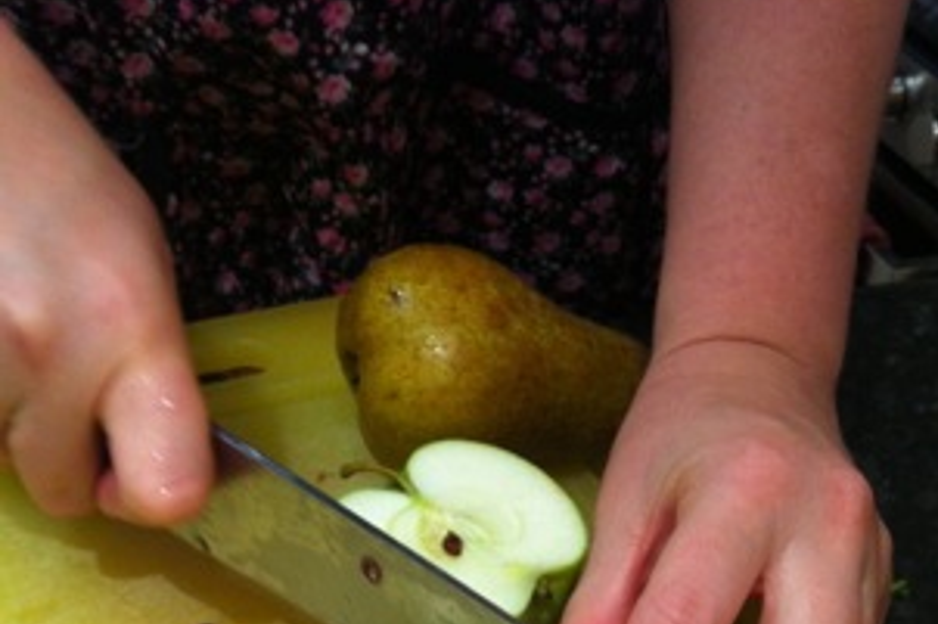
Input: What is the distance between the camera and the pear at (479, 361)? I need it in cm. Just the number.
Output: 63.3
